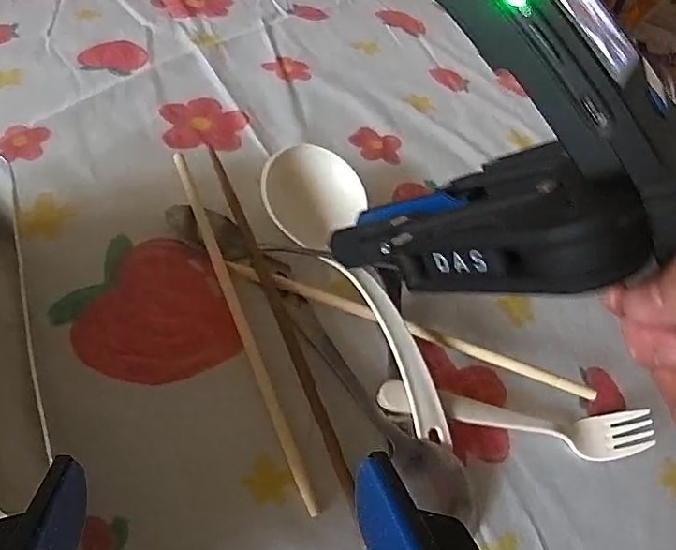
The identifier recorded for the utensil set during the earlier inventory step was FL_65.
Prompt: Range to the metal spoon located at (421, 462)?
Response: 22.1 centimetres

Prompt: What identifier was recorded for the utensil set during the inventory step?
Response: The recorded identifier was FL_65.

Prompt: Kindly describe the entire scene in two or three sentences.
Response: Several eating and serving utensils lie crossed over one another, among them light and brown chopsticks, metal spoons, a large white spoon and a white fork. A black device with a blue part and the letters "DAS" extends in from the right, with part of a hand visible beside it. Two blue-and-black gripper tips appear along the bottom edge of the view.

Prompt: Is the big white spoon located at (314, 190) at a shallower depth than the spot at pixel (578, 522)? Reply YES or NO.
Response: NO

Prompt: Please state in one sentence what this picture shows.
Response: The picture shows a black gripping device held above a pile of assorted utensils, including chopsticks, spoons and a fork.

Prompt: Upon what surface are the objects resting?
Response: A white cloth printed with flowers and fruit

